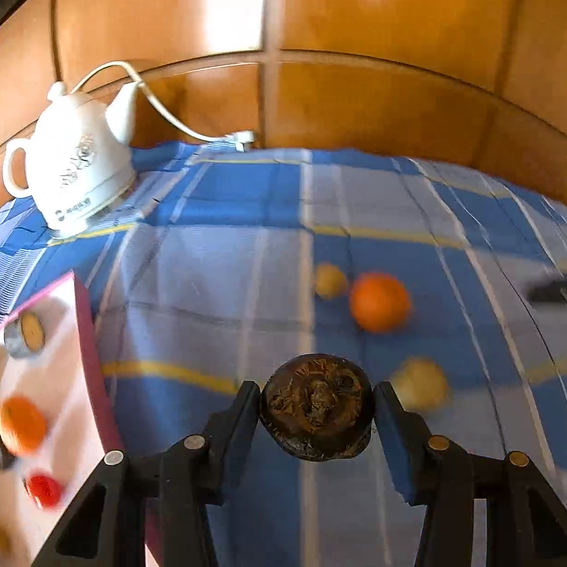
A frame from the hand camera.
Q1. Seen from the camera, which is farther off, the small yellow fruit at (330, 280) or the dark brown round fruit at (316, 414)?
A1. the small yellow fruit

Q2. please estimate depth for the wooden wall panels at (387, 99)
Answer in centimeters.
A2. 34.1 cm

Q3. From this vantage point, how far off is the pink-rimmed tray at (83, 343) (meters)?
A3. 0.138 m

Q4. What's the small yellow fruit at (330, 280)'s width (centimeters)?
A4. 2.4 cm

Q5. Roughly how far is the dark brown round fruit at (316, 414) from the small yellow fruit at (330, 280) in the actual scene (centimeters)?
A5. 11.6 cm

